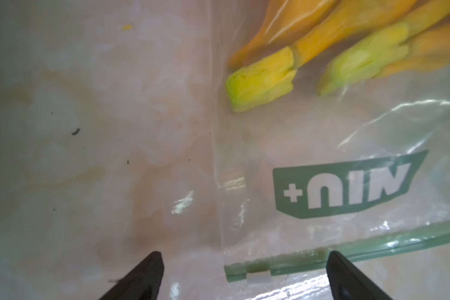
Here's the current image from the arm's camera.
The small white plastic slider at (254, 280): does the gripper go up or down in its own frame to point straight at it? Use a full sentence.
In the end effector's frame, the vertical direction toward the small white plastic slider at (254, 280) is down.

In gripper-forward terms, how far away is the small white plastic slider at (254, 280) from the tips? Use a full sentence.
Moving straight along its axis, the tool tip reaches the level of the small white plastic slider at (254, 280) after 0.9 cm.

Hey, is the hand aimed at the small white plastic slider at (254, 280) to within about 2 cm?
no

